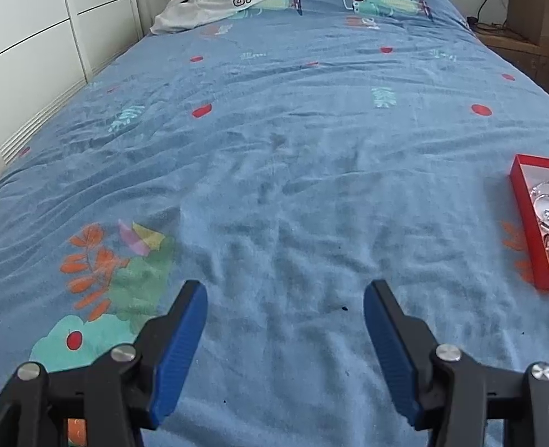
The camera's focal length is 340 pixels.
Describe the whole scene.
A blue cover with flower and leaf designs fills most of the view, with two dark gripper fingers reaching in from the bottom. Part of a red-edged container shows at the right. White panels are at the upper left, and a brown wooden piece of furniture is at the upper right.
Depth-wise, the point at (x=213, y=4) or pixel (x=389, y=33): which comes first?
Pixel (x=389, y=33)
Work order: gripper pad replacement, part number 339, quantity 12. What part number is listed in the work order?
Part number 339
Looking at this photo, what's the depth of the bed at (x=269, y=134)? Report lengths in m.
About 0.52 meters
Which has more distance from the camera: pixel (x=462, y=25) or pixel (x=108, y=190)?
Pixel (x=462, y=25)
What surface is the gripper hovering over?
A bed with a blue patterned cover
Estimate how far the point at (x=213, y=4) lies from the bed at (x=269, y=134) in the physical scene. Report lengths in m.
About 1.14 meters
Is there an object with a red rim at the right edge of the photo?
Yes, an object with a red rim is partly visible at the right edge.
